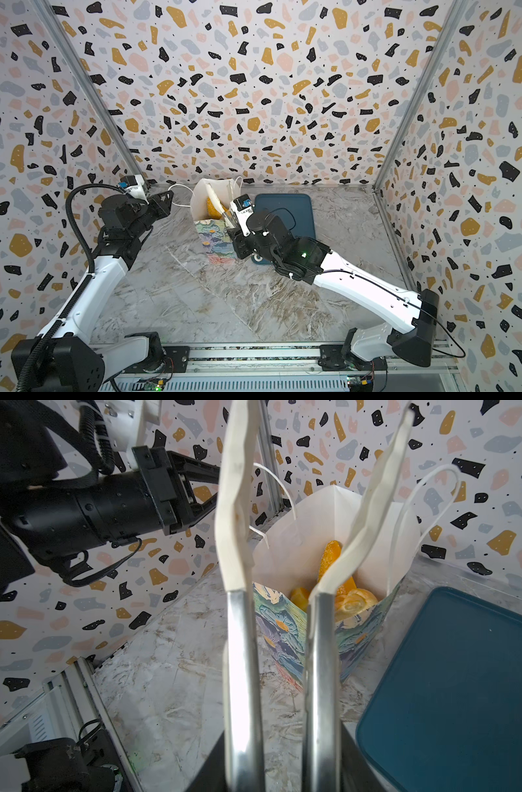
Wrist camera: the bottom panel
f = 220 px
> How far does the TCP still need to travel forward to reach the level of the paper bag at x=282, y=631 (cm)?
It's 15.9 centimetres.
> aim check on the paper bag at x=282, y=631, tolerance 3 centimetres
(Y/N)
N
